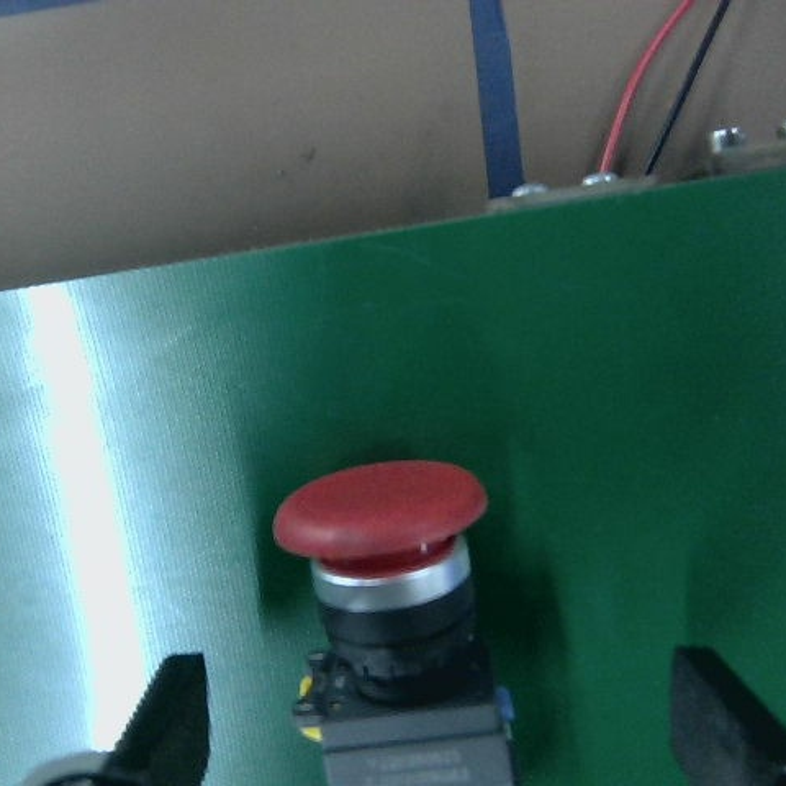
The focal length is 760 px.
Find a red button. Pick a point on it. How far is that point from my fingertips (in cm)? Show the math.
Where the fingertips would meet: pixel (434, 667), depth ~ 16.0 cm
Red button: pixel (362, 514), depth ~ 13.8 cm
Ahead = object depth - fingertip depth = 13.8 - 16.0 = -2.2 cm
Right of the fingertips ~ -1.5 cm
Down from the fingertips ~ -3.6 cm
Distance = sqrt(ahead**2 + right**2 + down**2) = sqrt((-2.2)**2 + (-1.5)**2 + (-3.6)**2) = 4.5 cm
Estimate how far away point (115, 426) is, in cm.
16.2
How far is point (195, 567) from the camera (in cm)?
16.5
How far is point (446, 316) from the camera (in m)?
0.156
